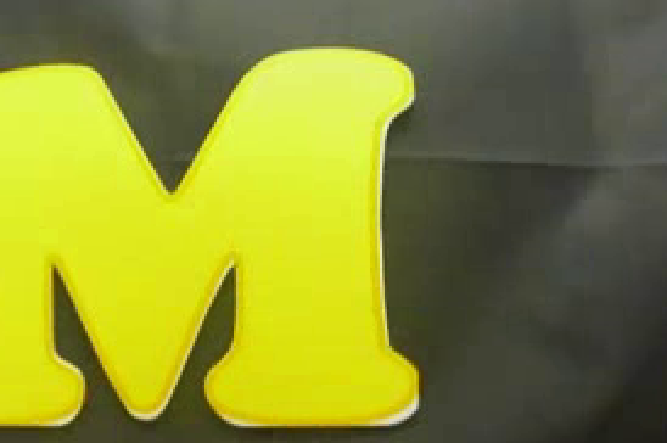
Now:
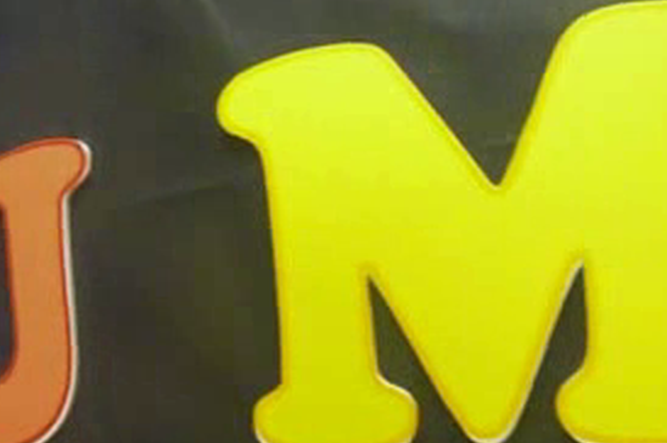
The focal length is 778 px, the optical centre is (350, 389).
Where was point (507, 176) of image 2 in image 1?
[181, 187]
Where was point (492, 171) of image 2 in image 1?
[169, 182]
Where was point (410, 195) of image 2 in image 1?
[97, 198]
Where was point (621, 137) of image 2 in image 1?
[278, 160]
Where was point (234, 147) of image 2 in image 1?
out of view
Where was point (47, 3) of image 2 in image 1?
out of view
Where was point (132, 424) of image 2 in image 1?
out of view
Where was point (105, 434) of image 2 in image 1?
out of view
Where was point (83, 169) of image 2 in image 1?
out of view
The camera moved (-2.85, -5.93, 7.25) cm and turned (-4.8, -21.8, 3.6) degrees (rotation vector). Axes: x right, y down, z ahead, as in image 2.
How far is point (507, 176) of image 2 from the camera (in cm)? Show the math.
Match in image 1: (181, 187)
Lens distortion: too large to triangulate
Depth by eye: about 45.4 cm
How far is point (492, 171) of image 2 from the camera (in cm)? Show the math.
Match in image 1: (169, 182)
Lens distortion: too large to triangulate
Depth by eye: about 45.9 cm
